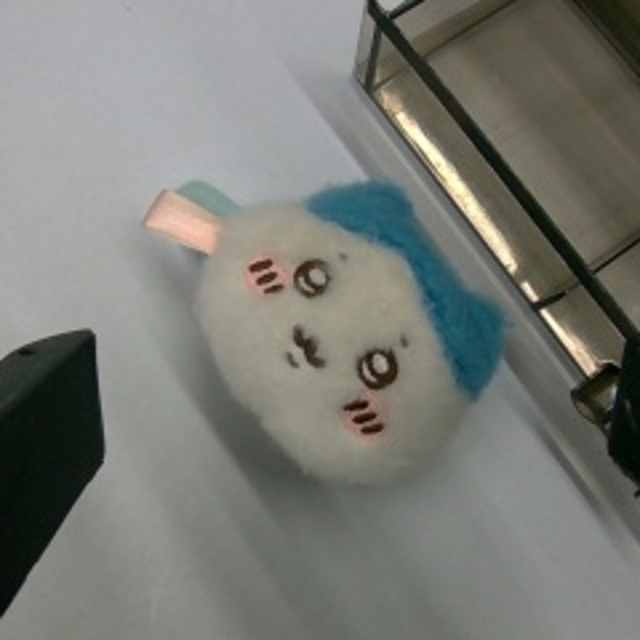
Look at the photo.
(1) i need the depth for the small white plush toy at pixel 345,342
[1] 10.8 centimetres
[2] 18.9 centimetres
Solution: 1
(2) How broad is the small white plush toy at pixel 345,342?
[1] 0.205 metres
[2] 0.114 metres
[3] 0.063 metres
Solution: 3
